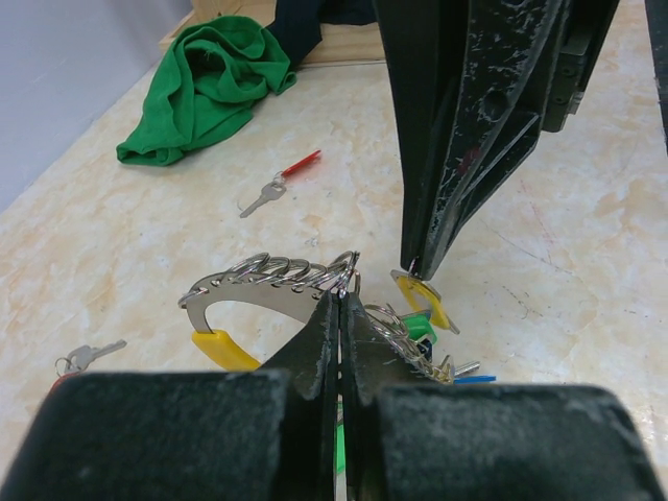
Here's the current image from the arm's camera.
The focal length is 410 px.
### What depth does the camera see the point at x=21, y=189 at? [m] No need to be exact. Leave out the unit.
0.53

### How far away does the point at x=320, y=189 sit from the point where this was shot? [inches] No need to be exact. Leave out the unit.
16

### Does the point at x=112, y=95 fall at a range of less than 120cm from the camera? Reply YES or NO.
YES

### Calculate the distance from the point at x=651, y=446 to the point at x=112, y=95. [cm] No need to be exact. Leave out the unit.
75

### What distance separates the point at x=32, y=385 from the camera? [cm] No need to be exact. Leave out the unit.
33

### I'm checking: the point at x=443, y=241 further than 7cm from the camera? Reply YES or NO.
YES

